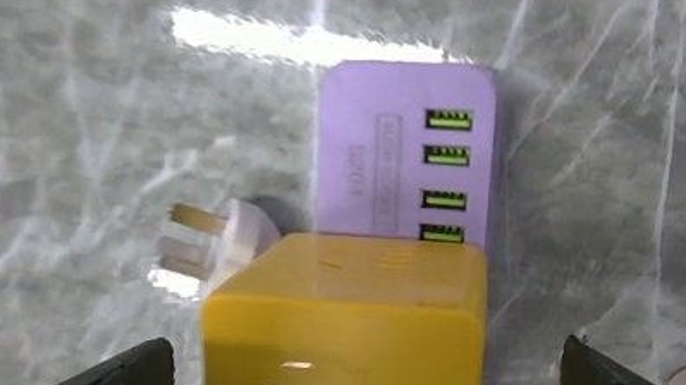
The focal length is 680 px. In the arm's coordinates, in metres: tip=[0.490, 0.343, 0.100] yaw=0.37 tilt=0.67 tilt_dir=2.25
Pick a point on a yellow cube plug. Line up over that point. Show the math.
Yellow cube plug: at (344, 342)
Going straight down, the gripper lands at: (362, 358)
Error right in the image ~ 0.000 m
Error up in the image ~ 0.008 m
Image right, in the arm's axes = (cos(yaw), sin(yaw)) = (cos(0.37), sin(0.37)) = (0.932, 0.362)
Image up, in the arm's axes = (-sin(yaw), cos(yaw)) = (-0.362, 0.932)
Move = error right * image right + error up * image up = 0.000 * (0.932, 0.362) + 0.008 * (-0.362, 0.932) = (-0.003, 0.007) m
Target = tip + move = (0.490, 0.343) + (-0.003, 0.007) = (0.487, 0.350) m
Distance to move = sqrt((-0.003)**2 + 0.007**2) = 0.008 m
Lined up already (within 0.02 m)? 0.008 < 0.02, so yes
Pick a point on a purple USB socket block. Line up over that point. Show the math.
Purple USB socket block: at (404, 128)
Going straight down, the gripper lands at: (362, 358)
Error right in the image ~ -0.001 m
Error up in the image ~ 0.049 m
Image right, in the arm's axes = (cos(yaw), sin(yaw)) = (cos(0.37), sin(0.37)) = (0.932, 0.362)
Image up, in the arm's axes = (-sin(yaw), cos(yaw)) = (-0.362, 0.932)
Move = error right * image right + error up * image up = -0.001 * (0.932, 0.362) + 0.049 * (-0.362, 0.932) = (-0.019, 0.045) m
Target = tip + move = (0.490, 0.343) + (-0.019, 0.045) = (0.471, 0.388) m
Distance to move = sqrt((-0.019)**2 + 0.045**2) = 0.049 m
Lined up already (within 0.02 m)? 0.049 >= 0.02, so no
